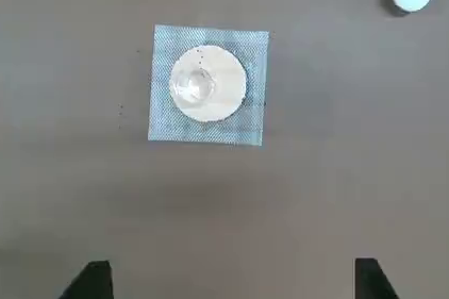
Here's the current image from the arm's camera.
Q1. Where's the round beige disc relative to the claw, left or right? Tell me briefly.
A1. Confirmed: left.

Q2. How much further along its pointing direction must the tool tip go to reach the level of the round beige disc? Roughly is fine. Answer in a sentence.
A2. The round beige disc is 12 inches ahead.

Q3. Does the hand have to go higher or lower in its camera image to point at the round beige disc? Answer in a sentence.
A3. The gripper should go up.

